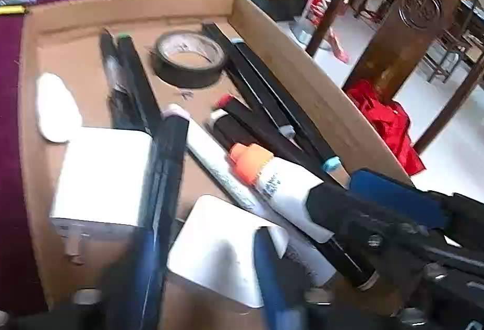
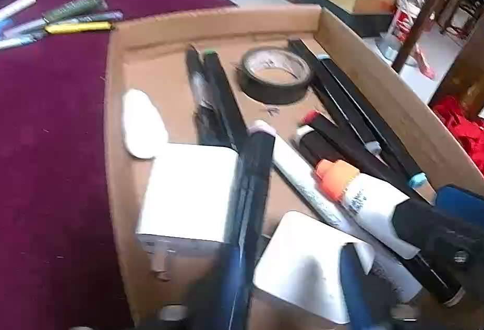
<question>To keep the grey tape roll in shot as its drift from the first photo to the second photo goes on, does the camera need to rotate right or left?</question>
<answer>right</answer>
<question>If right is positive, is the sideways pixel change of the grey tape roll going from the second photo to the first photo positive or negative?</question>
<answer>negative</answer>
